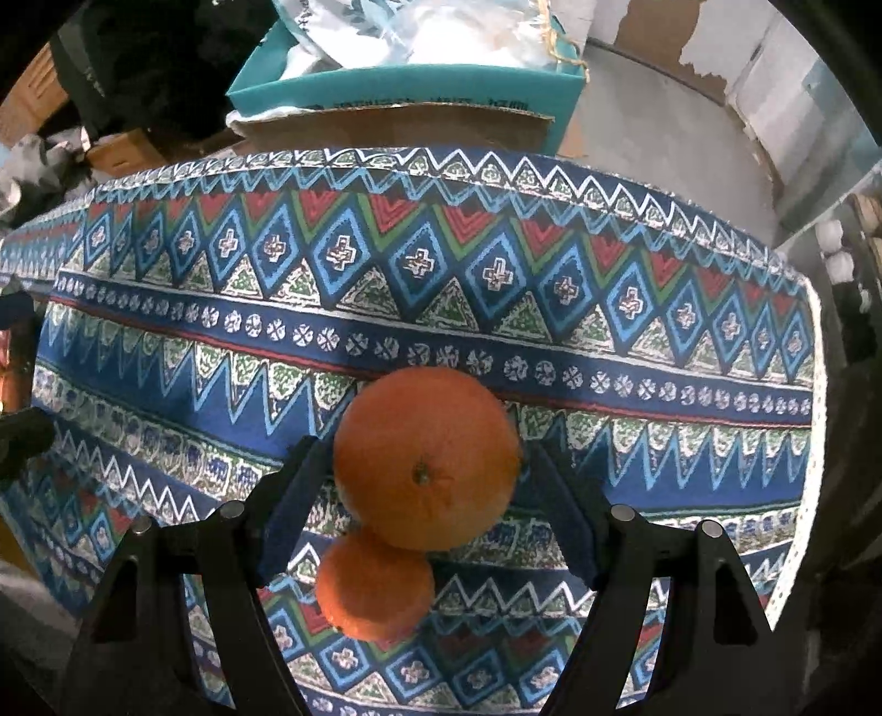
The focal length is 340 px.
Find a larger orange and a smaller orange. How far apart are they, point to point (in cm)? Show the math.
Larger orange: pixel (427, 448), depth: about 9.5 cm
Smaller orange: pixel (375, 590), depth: about 9.9 cm
Offset in the image plane: about 5.9 cm
Depth offset = 9.9 - 9.5 = 0.4 cm
Distance = sqrt(offset in the image plane^2 + depth offset^2) = sqrt(5.9^2 + 0.4^2) = 5.9 cm
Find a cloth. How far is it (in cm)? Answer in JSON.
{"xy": [227, 302], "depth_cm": 15.9}
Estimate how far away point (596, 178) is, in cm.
14.5
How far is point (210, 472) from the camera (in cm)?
14.4
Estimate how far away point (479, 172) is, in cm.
14.6
